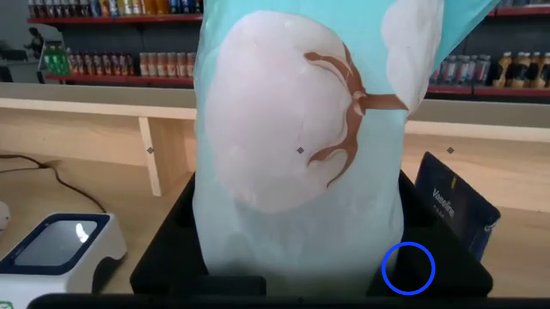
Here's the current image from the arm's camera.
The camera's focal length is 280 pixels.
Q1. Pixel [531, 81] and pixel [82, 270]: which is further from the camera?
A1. pixel [531, 81]

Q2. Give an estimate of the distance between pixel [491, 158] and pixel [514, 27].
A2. 5.3ft

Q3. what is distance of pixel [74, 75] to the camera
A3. 6.6ft

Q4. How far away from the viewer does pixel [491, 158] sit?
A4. 1.5ft

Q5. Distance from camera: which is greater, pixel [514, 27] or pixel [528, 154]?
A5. pixel [514, 27]

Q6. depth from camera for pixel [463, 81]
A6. 5.1ft

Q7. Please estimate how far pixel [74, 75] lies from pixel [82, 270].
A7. 7.3ft

